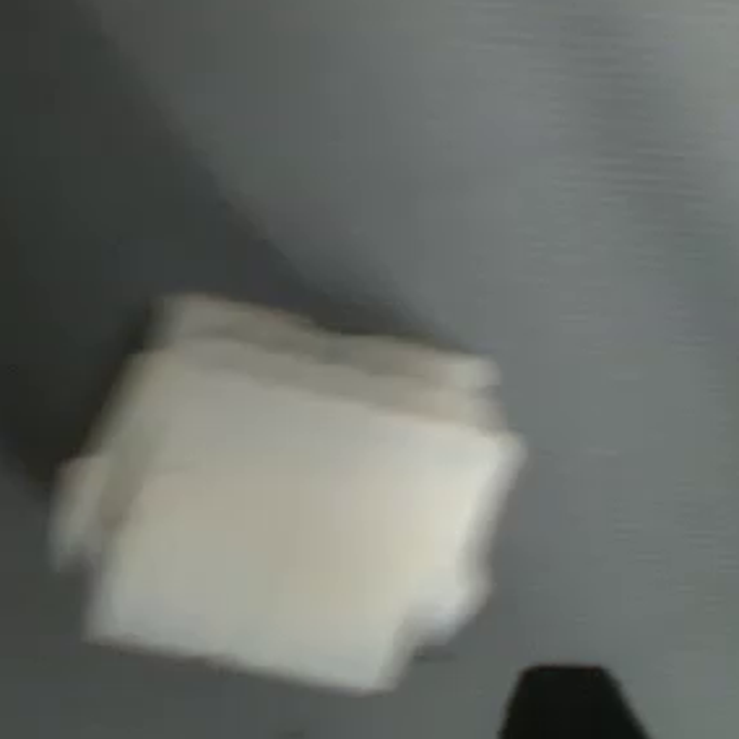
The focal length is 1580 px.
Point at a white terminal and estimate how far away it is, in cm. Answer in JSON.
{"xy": [279, 508], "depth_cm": 11.4}
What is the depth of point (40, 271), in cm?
11.7
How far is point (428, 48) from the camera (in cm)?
10.9
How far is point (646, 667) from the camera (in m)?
0.135
